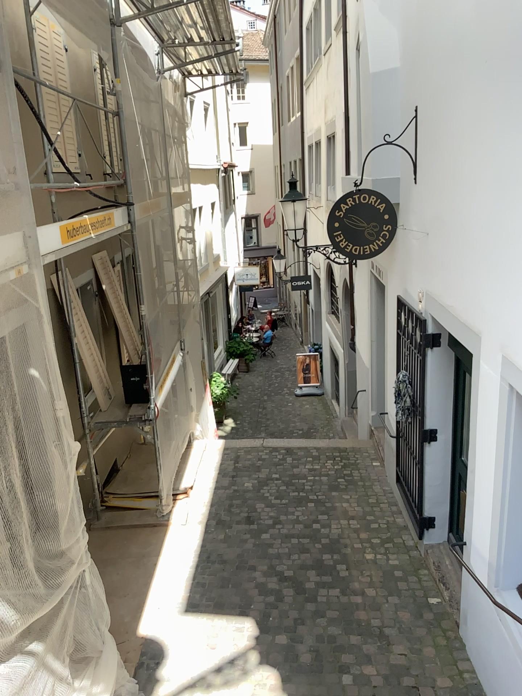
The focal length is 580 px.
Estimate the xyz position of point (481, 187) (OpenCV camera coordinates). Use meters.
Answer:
(1.20, -0.87, 3.19)

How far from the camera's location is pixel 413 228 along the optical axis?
472cm

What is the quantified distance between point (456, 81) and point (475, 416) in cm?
202

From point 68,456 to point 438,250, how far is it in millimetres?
2820

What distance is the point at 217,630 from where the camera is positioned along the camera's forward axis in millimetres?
4328

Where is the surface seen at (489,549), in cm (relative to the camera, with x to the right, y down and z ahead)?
(132, 118, 338)

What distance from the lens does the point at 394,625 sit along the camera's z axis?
4.33 metres

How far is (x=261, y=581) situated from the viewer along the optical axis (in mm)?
4973

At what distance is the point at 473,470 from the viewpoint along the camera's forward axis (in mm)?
3502

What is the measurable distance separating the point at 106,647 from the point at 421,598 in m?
2.49

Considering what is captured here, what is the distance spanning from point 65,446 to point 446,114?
10.2 ft

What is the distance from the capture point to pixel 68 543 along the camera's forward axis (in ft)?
10.3

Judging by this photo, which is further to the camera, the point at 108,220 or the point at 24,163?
the point at 108,220

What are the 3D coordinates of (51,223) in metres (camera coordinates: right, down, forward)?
(-1.28, -0.75, 3.53)

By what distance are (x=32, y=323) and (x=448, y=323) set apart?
283 cm

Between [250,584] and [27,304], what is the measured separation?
328 cm

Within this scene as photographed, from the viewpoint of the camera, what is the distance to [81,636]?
135 inches

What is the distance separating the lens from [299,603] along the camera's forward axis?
464 cm

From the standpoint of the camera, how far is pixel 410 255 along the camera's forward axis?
4891 mm
